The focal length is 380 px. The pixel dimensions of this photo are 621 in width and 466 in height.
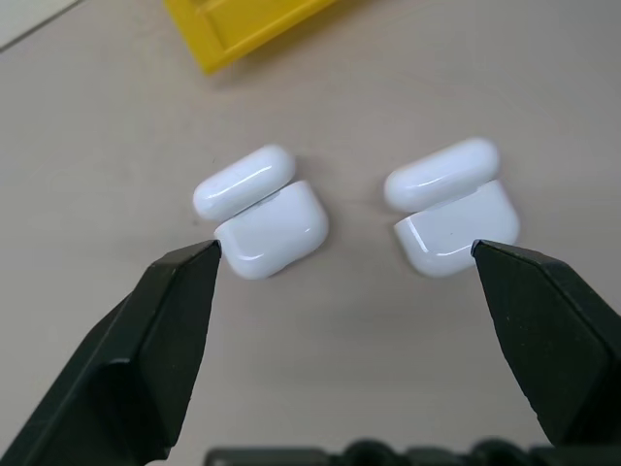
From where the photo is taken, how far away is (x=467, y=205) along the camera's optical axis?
15.6cm

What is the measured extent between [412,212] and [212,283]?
0.093 metres

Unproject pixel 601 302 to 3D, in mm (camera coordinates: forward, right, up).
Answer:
(68, 52, -12)

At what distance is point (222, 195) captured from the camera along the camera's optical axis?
6.16 inches

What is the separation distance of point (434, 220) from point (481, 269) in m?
0.055

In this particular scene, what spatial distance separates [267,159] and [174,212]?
62 millimetres

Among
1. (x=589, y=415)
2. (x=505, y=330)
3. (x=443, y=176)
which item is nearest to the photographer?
(x=589, y=415)

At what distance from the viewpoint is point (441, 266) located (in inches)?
6.03

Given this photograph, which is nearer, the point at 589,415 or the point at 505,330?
the point at 589,415

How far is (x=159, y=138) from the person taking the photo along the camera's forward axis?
197 mm

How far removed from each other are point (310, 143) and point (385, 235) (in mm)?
58

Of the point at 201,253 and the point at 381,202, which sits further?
the point at 381,202

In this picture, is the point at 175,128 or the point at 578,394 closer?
the point at 578,394

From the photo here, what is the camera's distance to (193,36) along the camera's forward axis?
0.548 feet

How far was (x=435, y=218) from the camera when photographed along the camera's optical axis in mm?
156

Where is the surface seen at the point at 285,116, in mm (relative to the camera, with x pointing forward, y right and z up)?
(191, -12, 59)

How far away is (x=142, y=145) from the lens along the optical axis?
0.198m

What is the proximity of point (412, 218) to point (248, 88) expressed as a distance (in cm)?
10.8

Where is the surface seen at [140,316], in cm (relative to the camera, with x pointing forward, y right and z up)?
(6.4, -2.9, -1.4)

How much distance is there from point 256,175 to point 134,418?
0.354 ft

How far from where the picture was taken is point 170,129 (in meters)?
0.197

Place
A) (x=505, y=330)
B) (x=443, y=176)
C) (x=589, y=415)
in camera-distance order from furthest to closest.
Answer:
1. (x=443, y=176)
2. (x=505, y=330)
3. (x=589, y=415)

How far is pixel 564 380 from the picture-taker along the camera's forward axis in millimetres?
68
